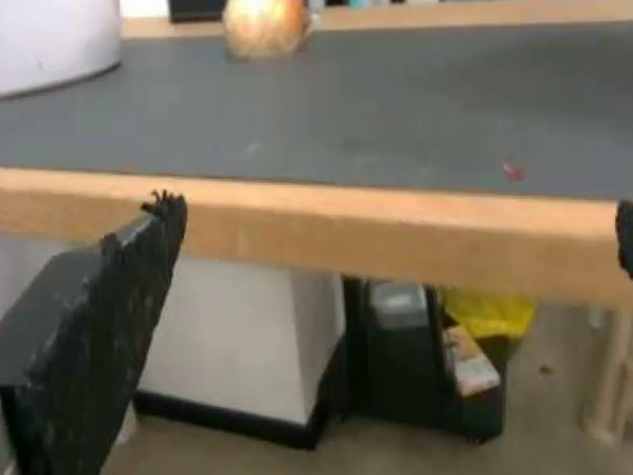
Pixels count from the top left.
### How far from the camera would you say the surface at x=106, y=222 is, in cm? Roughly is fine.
Somewhere near 29 cm.

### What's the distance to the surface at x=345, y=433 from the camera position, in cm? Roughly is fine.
127 cm, roughly.

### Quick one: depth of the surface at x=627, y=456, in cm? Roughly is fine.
It's about 112 cm away.

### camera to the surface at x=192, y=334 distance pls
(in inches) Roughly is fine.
Maybe 51 in.

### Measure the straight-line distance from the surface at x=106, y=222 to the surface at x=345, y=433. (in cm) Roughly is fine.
Just about 106 cm.

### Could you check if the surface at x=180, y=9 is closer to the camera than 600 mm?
nope

